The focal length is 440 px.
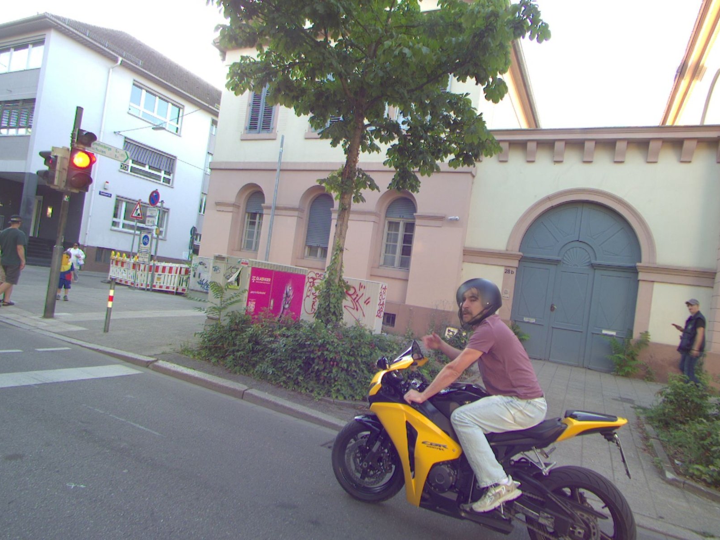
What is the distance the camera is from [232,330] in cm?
673

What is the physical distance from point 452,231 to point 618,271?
4041mm

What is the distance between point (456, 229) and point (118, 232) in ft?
67.0

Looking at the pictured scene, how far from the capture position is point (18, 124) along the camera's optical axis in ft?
72.7

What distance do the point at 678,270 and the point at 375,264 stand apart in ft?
24.2

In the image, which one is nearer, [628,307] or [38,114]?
[628,307]

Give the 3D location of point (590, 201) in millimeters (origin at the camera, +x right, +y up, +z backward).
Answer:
(5605, 1601, -10602)

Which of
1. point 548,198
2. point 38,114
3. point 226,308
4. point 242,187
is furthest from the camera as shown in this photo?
point 38,114

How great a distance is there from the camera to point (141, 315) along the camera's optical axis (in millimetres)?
10231

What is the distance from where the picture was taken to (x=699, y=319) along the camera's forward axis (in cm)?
799

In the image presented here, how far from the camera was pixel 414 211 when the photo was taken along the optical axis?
41.4 feet

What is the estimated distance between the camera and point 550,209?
1102cm

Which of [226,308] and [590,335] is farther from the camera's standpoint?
[590,335]

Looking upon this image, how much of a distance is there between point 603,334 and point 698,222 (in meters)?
3.08

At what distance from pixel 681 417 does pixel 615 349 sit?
401cm

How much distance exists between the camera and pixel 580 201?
1071 centimetres

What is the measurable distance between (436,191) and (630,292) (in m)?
5.28

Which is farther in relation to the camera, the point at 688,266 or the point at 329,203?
the point at 329,203

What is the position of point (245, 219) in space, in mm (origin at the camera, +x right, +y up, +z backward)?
(-3932, 1654, -15481)

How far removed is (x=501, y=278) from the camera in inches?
444

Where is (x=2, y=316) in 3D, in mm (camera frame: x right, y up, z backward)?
(-6464, -815, -8365)

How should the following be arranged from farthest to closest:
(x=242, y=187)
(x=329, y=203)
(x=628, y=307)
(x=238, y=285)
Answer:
(x=242, y=187)
(x=329, y=203)
(x=628, y=307)
(x=238, y=285)

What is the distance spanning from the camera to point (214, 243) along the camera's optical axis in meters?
15.5
